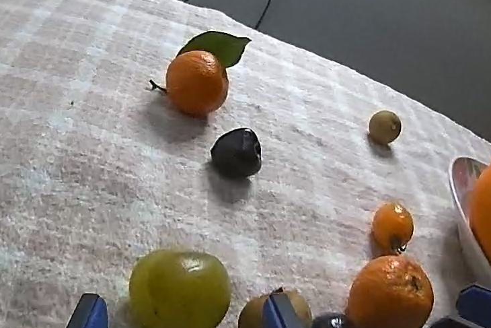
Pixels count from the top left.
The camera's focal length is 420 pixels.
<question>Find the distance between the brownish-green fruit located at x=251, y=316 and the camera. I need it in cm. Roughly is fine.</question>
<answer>14 centimetres</answer>
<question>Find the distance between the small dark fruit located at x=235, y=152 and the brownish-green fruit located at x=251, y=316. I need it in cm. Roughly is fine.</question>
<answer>9 centimetres</answer>
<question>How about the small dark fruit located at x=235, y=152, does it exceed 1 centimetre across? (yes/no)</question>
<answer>yes</answer>
